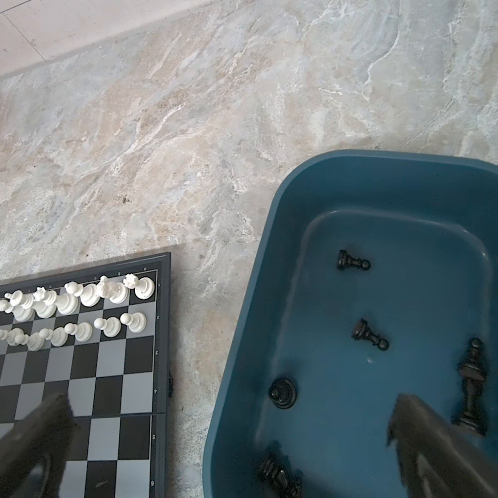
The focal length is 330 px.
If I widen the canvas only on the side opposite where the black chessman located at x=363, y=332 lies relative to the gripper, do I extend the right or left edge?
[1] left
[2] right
1
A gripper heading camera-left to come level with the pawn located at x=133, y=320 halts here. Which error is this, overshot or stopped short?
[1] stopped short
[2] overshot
1
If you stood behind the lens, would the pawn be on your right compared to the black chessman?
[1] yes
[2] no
2
